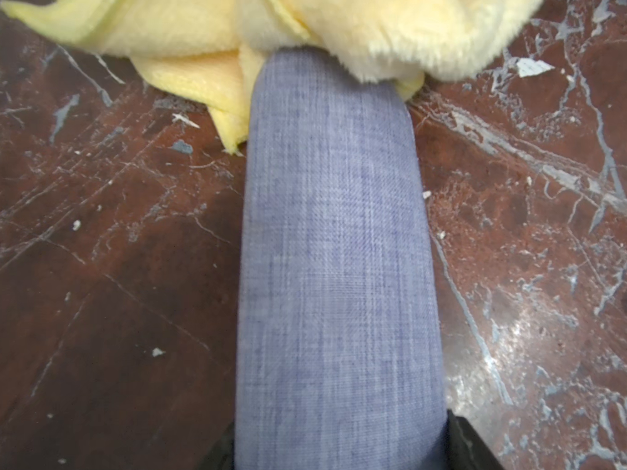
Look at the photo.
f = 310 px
- Give the two-axis move, ignoring depth, that centers the gripper on the yellow cloth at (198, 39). I need it in centimeters.
- 6 cm to the left, 11 cm up
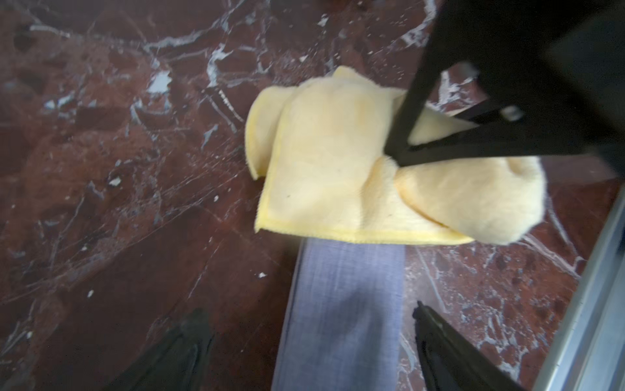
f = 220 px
- Give the two-axis move, ignoring depth, that centers the gripper on the fluffy yellow cloth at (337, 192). I need it in centimeters.
- 1 cm to the right, 3 cm up
